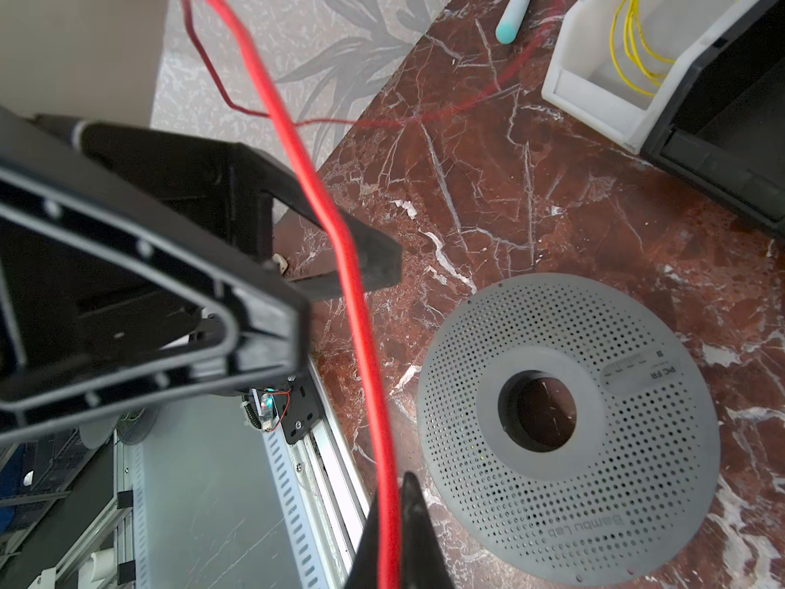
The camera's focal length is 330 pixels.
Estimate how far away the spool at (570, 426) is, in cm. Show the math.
True size ≈ 19.3 cm
Opposite edges: (468, 529), (669, 328)
Size in pixels = √((669 − 468)² + (529 − 328)²) = 284 px
Distance = focal length × true size / size in pixels = 330 × 19.3 / 284 = 22.4 cm
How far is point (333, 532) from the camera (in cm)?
38.8
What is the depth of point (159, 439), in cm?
65.0
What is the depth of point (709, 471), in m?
0.19
